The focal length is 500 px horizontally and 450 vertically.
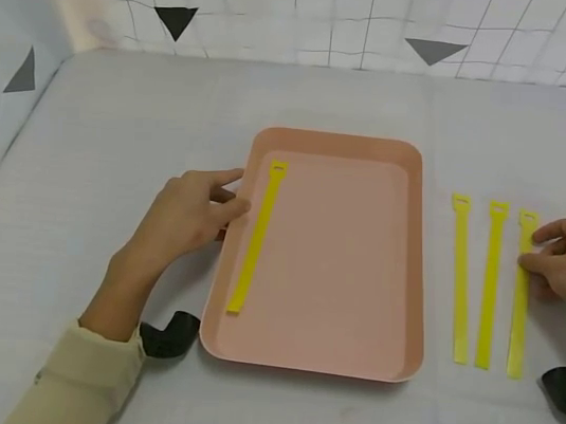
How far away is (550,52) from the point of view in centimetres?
58.0

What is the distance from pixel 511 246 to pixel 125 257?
1.220ft

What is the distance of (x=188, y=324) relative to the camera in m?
0.45

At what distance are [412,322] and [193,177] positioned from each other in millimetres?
241

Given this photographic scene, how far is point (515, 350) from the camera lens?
465 millimetres

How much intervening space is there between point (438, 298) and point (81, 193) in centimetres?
37.9

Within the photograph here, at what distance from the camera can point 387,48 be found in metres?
0.61

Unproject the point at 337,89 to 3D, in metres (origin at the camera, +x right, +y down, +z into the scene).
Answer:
(0.072, -0.179, 0.645)

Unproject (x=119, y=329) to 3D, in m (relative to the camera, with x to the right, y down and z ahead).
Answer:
(-0.120, 0.094, 0.394)

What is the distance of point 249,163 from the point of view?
0.53 meters

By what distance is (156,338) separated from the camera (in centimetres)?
42.8

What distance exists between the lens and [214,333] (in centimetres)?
47.1

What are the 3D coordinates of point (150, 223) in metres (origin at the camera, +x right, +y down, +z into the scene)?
(-0.109, 0.009, 0.425)

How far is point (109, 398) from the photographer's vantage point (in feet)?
1.28

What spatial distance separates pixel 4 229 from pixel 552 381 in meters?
0.53

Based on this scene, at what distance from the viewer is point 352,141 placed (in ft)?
1.81
